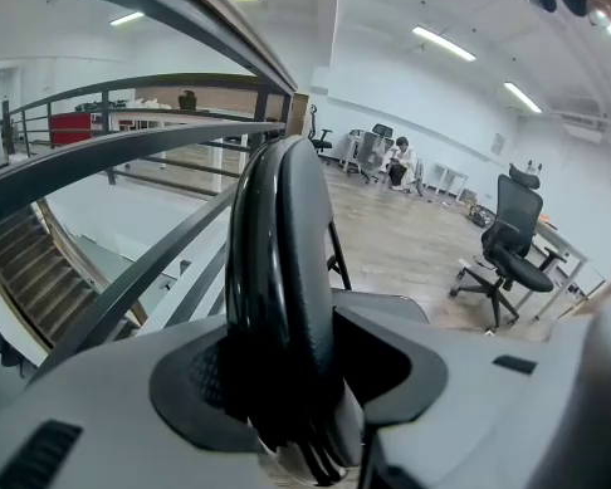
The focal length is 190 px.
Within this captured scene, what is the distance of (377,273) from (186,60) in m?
5.94

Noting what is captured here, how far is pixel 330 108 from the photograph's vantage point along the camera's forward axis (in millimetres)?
3680

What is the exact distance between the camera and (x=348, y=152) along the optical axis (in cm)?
358.8

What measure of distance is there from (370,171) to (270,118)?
2.72 metres

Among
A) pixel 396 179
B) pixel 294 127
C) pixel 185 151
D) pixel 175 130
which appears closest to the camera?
pixel 175 130

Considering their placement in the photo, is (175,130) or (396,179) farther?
(396,179)

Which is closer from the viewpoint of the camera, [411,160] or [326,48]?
[326,48]

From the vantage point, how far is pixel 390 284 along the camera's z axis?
1253 millimetres

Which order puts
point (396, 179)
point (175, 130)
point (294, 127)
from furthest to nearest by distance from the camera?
1. point (294, 127)
2. point (396, 179)
3. point (175, 130)

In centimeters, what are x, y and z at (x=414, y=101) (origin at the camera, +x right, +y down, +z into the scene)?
(259.0, -326.0, 332.2)

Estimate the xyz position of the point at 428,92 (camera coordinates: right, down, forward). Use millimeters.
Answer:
(2930, -3454, 3135)

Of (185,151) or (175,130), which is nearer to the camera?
(175,130)

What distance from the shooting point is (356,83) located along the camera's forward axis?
3248 mm

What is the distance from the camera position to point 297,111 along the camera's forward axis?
378.3cm

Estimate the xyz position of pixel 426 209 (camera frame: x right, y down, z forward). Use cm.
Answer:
(212.9, -57.0, 296.4)

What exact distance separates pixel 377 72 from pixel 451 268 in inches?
167.82

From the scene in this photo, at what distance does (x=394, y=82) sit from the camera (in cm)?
312.2

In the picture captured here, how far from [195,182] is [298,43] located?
12.762ft

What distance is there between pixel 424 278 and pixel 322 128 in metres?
3.95

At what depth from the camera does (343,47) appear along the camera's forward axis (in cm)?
274.0

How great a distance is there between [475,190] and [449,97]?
2.84m

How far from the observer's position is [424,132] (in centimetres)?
374.7

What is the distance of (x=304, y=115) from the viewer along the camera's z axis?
382.9 centimetres
